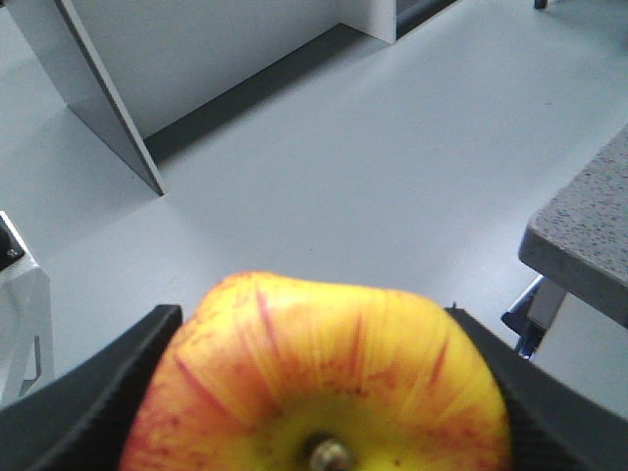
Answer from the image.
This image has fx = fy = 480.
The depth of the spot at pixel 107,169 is 6 feet.
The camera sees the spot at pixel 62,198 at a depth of 6 feet.
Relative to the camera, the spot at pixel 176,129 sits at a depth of 6 feet.
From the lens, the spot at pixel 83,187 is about 6 feet away.
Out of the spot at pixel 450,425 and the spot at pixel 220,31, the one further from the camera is the spot at pixel 220,31.
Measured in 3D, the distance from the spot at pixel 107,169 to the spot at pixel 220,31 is 2 feet.
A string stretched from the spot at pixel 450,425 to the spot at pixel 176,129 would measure 6 feet.
